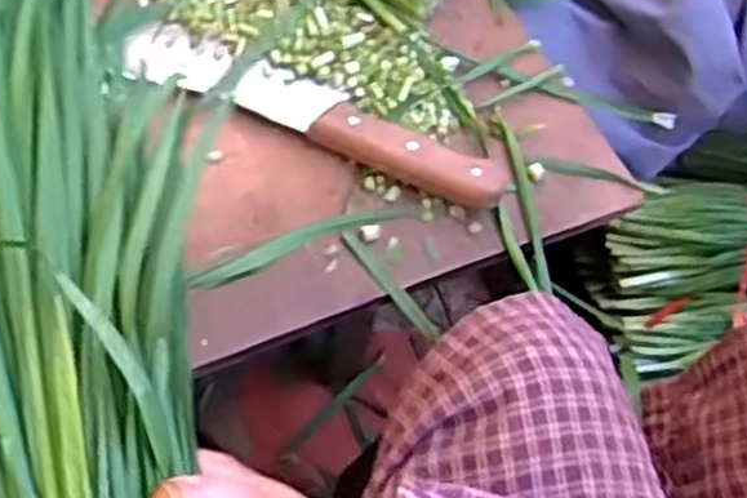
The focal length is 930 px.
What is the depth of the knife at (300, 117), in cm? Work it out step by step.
Opposite edges: (127, 39), (505, 193)
True size across the line of sight ≈ 26.1 cm
Apparent size = √((505 - 127)² + (193 - 39)²) = 408 px
Distance = focal length × true size / apparent size = 930 × 26.1 / 408 = 59.5 cm
